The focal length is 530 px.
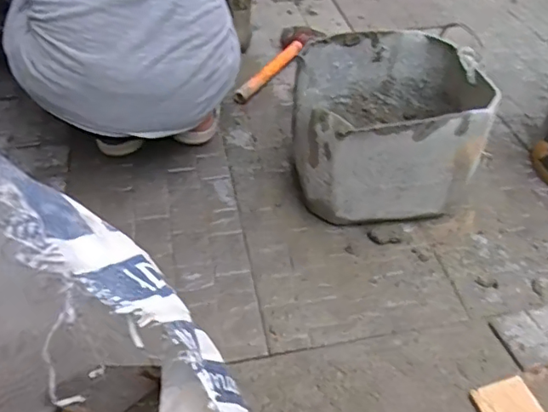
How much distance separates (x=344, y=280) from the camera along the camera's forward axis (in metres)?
0.814

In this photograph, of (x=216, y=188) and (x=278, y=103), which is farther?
(x=278, y=103)

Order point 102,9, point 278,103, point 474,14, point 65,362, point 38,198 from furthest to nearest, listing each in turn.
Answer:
point 474,14
point 278,103
point 102,9
point 65,362
point 38,198

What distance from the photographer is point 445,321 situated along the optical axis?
762mm

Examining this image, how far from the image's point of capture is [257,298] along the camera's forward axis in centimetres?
79.1

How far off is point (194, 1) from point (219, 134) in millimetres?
314

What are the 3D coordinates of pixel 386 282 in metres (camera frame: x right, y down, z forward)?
(0.173, 0.117, 0.811)

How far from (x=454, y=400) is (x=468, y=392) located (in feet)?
0.072

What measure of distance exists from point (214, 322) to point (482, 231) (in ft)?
1.552

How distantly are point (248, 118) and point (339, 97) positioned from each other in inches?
8.61

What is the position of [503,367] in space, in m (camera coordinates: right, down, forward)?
(0.305, 0.215, 0.703)

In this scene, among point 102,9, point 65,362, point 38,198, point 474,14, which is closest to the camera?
point 38,198

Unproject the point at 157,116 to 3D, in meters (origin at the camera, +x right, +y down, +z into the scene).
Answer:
(-0.189, -0.146, 0.857)

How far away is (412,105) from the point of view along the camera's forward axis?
99.5cm

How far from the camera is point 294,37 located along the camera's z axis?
4.141ft

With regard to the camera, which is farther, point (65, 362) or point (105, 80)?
point (105, 80)

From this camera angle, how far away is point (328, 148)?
76.3 cm

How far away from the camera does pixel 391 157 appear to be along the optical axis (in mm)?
768

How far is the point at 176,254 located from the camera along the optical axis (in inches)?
33.22

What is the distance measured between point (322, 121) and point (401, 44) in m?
0.274

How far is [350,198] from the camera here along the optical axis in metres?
0.839

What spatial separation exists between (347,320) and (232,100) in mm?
587

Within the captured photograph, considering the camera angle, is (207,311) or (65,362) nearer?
(65,362)
